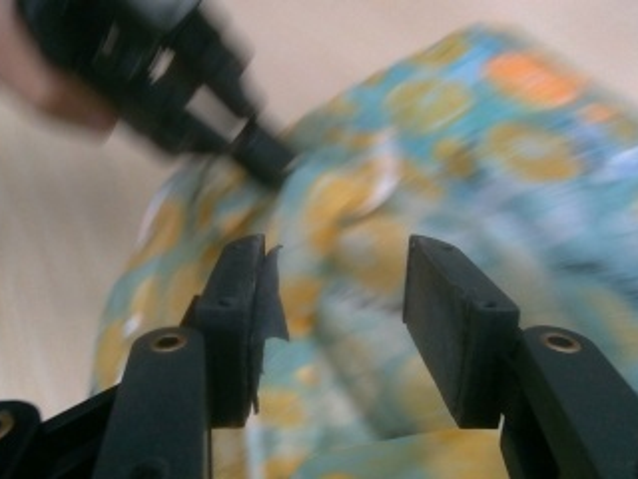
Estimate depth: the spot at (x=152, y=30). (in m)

~0.172 meters

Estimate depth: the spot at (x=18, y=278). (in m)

~0.267 meters

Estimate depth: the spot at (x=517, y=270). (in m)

~0.196 meters

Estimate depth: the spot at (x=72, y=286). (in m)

~0.263 meters

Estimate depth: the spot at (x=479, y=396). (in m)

~0.077 meters

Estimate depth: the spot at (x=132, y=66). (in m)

~0.177 meters

